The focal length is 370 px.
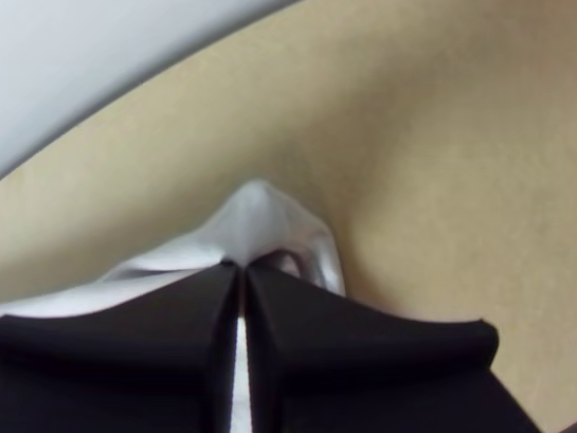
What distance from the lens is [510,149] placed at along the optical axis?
0.132 m

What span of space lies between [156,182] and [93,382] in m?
0.170

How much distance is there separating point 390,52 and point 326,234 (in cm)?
8.8

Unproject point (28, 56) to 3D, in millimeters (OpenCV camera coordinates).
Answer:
(-156, -94, 163)

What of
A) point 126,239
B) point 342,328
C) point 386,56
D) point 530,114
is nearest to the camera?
point 342,328

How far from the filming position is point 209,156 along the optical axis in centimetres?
18.3

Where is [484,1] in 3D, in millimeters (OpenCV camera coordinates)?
(99, -98, 134)

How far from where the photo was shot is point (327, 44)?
0.162 metres

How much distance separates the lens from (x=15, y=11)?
0.414 feet

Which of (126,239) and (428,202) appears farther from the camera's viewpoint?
(126,239)

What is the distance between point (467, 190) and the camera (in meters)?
0.139

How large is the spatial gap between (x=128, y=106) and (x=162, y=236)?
0.088 meters

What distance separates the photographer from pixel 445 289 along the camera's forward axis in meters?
0.141

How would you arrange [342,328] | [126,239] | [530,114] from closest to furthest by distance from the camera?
[342,328] < [530,114] < [126,239]

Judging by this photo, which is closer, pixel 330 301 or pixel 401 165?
pixel 330 301

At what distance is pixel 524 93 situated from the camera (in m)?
0.129

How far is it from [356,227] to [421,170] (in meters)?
0.037

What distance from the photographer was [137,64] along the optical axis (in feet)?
0.695

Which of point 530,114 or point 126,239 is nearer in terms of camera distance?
point 530,114

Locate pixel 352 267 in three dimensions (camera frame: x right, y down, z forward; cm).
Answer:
(2.8, 2.2, 15.5)

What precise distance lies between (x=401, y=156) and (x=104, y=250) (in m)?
0.180

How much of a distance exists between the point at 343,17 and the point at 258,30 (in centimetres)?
4.7

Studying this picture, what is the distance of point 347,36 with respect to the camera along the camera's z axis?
158 millimetres
